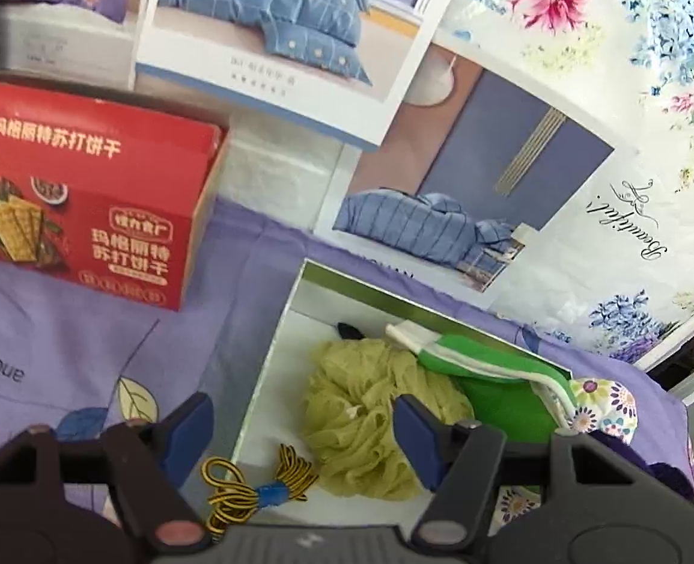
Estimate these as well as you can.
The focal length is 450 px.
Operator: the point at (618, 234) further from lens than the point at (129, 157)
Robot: Yes
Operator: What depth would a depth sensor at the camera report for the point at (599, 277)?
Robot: Around 43.0 cm
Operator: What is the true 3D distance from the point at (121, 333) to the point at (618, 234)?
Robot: Around 46.0 cm
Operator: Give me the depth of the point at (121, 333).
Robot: Around 31.9 cm
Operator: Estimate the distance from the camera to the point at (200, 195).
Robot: Around 28.9 cm
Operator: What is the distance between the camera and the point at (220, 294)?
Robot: Around 37.6 cm
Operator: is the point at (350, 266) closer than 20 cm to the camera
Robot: No
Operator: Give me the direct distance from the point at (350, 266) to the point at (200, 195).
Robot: Around 19.2 cm
